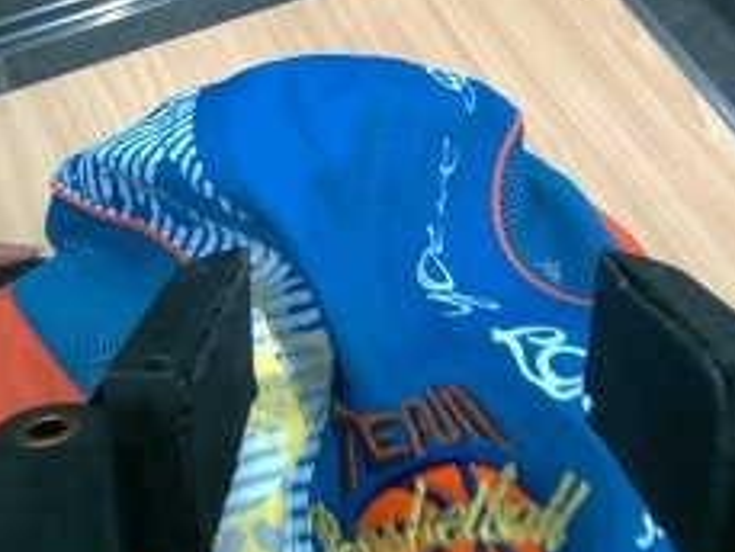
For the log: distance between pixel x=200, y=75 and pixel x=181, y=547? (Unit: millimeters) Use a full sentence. Measured point to point, pixel x=200, y=75 and pixel x=181, y=547 are 433 mm apart.
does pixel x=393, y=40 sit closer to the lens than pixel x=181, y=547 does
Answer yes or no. No.
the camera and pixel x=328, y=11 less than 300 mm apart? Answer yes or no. No.
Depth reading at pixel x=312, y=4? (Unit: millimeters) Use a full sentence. The depth of pixel x=312, y=4 is 499 mm.
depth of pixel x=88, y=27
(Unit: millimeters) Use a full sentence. The distance between the lens and pixel x=88, y=27 is 1247 mm.
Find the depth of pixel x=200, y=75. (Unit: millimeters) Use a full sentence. The depth of pixel x=200, y=75 is 464 mm.
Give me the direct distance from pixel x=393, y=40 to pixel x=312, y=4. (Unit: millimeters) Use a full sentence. Pixel x=393, y=40 and pixel x=312, y=4 sit about 65 mm from each other.
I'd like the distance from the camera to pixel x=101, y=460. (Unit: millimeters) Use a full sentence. The depth of pixel x=101, y=460 is 63 mm.
